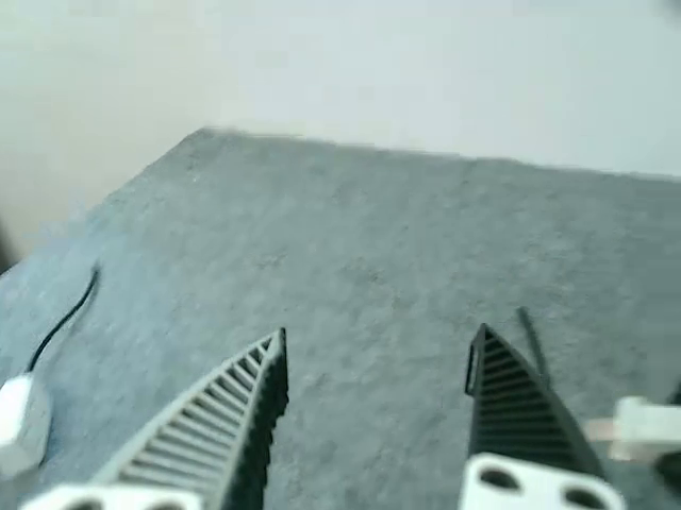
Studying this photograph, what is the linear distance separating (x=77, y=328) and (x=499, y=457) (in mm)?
352

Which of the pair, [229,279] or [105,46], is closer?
[229,279]

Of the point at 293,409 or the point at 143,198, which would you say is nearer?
the point at 293,409

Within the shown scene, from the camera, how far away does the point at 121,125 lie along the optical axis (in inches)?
25.79

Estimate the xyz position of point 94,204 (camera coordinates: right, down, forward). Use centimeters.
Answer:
(-40.3, -8.4, 79.8)

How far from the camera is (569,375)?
280 millimetres

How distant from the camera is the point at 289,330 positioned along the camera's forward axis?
329mm

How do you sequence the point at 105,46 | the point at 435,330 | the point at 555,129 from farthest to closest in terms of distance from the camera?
1. the point at 105,46
2. the point at 555,129
3. the point at 435,330

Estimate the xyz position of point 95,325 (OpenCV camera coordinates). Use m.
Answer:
(-0.179, 0.052, 0.355)

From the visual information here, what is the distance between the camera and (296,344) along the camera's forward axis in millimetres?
319

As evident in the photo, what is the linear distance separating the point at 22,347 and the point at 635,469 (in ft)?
1.287

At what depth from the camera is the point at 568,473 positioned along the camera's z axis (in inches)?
2.96

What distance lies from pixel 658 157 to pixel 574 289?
0.548 feet

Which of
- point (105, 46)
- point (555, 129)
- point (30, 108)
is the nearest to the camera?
point (555, 129)

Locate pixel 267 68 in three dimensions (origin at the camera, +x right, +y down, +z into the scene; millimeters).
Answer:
(-75, -198, 509)

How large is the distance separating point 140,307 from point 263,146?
24.4 centimetres

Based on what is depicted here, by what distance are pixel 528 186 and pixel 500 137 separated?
5.8 centimetres

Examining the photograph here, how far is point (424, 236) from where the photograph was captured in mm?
388

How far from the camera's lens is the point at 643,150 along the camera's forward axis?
1.325 ft

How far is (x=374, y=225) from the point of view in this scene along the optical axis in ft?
1.333

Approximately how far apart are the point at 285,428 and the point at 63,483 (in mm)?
125

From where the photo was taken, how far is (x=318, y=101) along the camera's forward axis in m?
0.506

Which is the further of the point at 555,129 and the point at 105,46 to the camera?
the point at 105,46
